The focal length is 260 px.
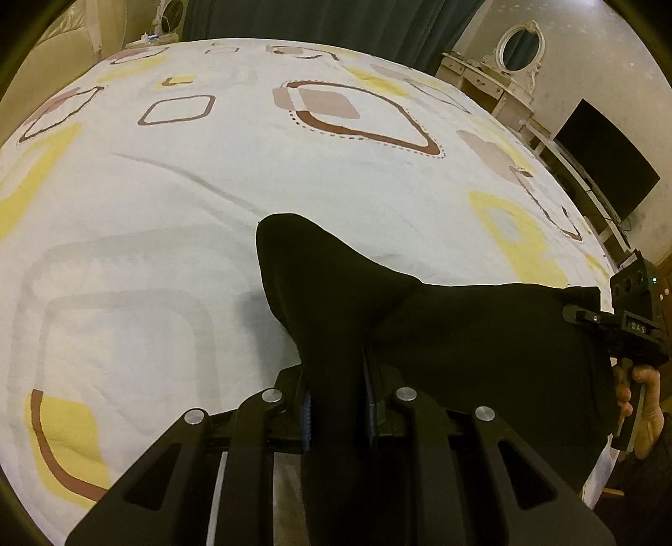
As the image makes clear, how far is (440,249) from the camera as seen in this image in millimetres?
215

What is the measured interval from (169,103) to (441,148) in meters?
0.430

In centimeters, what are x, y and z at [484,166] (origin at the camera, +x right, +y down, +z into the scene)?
(26.4, -20.9, 38.1)

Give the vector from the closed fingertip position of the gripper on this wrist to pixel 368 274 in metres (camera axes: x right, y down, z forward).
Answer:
(0.016, -0.039, 0.005)

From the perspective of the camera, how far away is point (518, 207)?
0.340m

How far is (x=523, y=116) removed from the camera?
1401mm

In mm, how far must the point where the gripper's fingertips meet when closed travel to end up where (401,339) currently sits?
35

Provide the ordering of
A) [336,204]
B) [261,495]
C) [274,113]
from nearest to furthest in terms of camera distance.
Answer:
[261,495] → [336,204] → [274,113]

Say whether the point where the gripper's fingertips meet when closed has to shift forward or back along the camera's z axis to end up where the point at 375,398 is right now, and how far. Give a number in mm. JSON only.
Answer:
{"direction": "back", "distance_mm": 54}

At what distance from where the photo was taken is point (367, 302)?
0.418 feet

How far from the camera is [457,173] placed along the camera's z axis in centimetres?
32.0

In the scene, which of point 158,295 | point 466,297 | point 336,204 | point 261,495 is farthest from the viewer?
point 336,204

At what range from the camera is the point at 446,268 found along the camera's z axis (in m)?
0.205

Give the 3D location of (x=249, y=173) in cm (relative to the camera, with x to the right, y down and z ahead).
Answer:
(-7.7, -9.3, 20.0)

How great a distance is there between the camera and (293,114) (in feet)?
0.924

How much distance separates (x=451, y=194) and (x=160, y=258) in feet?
0.989

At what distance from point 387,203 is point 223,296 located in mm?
163

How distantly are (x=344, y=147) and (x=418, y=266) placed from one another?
6.51 inches

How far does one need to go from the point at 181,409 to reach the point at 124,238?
5.01 inches

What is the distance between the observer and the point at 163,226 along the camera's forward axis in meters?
0.152

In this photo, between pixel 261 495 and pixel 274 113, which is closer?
pixel 261 495

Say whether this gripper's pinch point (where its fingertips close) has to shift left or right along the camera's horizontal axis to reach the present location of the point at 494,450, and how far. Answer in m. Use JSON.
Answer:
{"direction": "right", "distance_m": 0.042}

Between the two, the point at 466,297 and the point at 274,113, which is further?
the point at 274,113

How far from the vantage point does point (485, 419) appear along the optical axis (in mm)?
62

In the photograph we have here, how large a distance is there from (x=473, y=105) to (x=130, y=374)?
55.61 inches

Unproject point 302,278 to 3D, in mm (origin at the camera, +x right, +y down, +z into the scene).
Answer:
(-16, -2, 115)

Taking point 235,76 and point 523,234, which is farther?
point 235,76
